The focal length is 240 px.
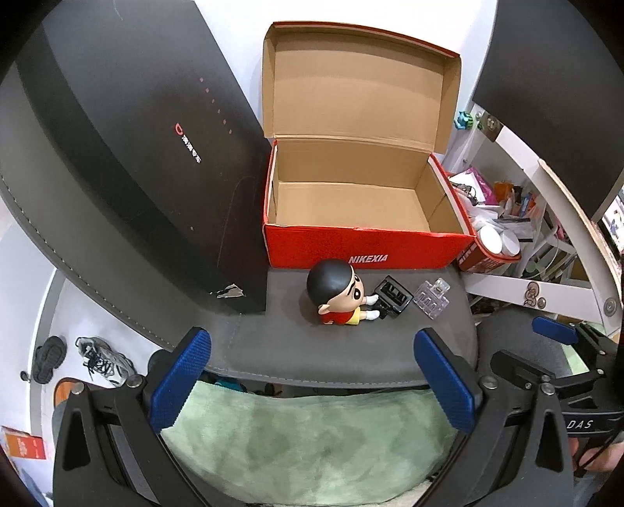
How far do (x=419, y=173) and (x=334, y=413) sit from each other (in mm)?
470

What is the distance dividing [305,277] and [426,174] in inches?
13.06

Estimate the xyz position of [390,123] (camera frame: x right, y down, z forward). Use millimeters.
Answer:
(141, -254, 369)

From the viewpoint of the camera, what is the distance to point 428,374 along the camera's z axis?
0.09m

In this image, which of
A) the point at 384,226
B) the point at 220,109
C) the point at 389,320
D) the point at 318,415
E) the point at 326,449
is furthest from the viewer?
the point at 384,226

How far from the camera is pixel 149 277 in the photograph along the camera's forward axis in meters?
0.19

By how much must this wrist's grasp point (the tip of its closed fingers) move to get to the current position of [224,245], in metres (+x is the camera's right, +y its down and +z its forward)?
(-0.092, -0.052, 0.106)

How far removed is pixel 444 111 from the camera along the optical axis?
1.108 ft

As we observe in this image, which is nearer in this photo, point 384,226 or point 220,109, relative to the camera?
point 220,109

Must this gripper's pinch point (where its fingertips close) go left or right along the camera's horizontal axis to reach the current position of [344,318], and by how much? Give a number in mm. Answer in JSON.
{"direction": "right", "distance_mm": 41}

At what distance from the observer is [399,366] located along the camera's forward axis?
0.29 m

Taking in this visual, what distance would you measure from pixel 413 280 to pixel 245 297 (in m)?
0.27

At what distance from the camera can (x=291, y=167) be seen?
1.448ft

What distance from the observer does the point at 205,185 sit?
0.21m

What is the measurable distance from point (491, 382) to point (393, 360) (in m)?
0.26

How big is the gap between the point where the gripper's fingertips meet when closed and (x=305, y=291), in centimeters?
21.9

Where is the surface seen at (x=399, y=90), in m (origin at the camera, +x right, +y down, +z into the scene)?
(0.156, -0.309, 0.327)

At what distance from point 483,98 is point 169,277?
1.970ft

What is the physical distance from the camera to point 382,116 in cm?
36.2

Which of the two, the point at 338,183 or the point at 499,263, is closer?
the point at 499,263

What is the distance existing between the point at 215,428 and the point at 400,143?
0.53m

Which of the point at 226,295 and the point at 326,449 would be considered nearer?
the point at 326,449

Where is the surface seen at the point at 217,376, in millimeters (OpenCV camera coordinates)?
(-127, 150, 272)

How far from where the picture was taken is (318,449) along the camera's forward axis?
198mm

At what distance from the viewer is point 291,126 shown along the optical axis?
1.218ft

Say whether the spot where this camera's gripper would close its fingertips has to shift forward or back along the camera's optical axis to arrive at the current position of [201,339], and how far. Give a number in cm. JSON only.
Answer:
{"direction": "back", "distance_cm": 3.3}

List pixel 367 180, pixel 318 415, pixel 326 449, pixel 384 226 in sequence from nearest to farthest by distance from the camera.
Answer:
pixel 326 449, pixel 318 415, pixel 384 226, pixel 367 180
